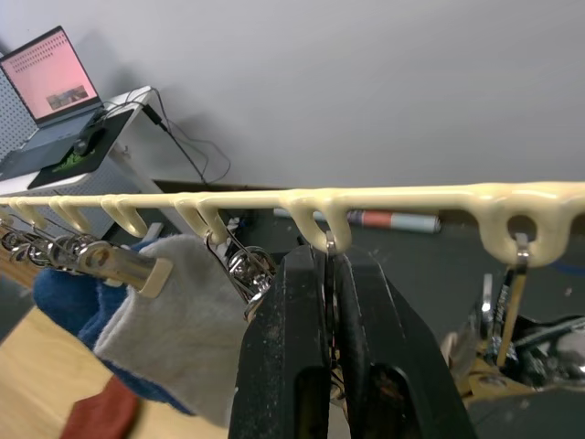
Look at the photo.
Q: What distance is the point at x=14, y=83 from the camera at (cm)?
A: Estimated at 118.5 cm.
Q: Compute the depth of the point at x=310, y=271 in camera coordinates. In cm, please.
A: About 7.8 cm.
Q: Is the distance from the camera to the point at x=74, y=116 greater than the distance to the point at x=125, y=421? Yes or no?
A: Yes.
